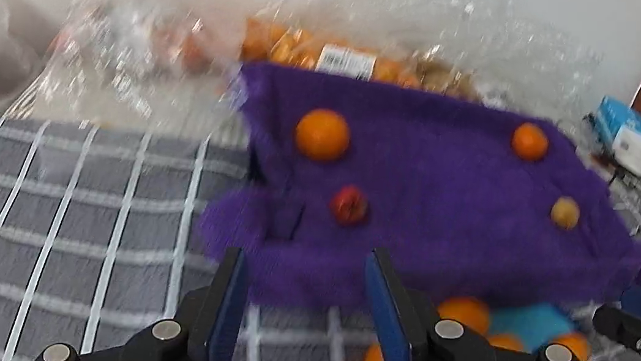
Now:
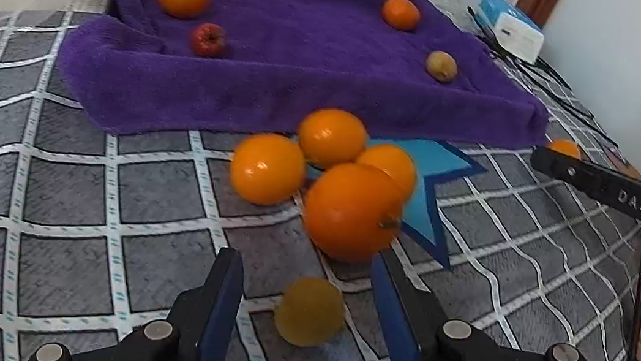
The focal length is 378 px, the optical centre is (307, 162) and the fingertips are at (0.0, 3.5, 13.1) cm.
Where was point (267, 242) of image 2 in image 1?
out of view
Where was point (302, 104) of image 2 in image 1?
[437, 291]
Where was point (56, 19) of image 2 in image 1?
[189, 154]
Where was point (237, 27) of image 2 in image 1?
[373, 176]
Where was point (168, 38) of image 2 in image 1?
[306, 189]
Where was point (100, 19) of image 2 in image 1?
[242, 191]
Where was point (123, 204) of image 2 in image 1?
out of view
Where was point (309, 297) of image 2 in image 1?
out of view
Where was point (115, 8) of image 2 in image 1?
[255, 165]
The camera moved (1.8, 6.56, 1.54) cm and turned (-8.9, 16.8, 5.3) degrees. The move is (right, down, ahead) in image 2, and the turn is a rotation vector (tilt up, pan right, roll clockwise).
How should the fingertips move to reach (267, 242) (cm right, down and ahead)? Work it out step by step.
Same point in image 1: out of view, so can't triangulate
Estimated depth ≈ 15.2 cm
Right of the camera = (x - centre x) × depth / focal length = (267 - 307) × 15.2 / 378 = -1.6 cm
Down from the camera = (y - centre y) × depth / focal length = (242 - 162) × 15.2 / 378 = 3.2 cm
From the fingertips = (right, down, depth) - fingertips = (-1.6, 3.2, 15.2) - (0.0, 3.5, 13.1) = (-1.6, -0.3, 2.1) cm
Between the fingers? no
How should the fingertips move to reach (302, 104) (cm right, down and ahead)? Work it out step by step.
Same point in image 1: (437, 291)
Lens distortion: too large to triangulate
Estimated depth ≈ 19.2 cm
Right of the camera = (x - centre x) × depth / focal length = (302 - 307) × 19.2 / 378 = -0.3 cm
Down from the camera = (y - centre y) × depth / focal length = (104 - 162) × 19.2 / 378 = -2.9 cm
From the fingertips = (right, down, depth) - fingertips = (-0.3, -2.9, 19.2) - (0.0, 3.5, 13.1) = (-0.3, -6.4, 6.1) cm
Between the fingers? no
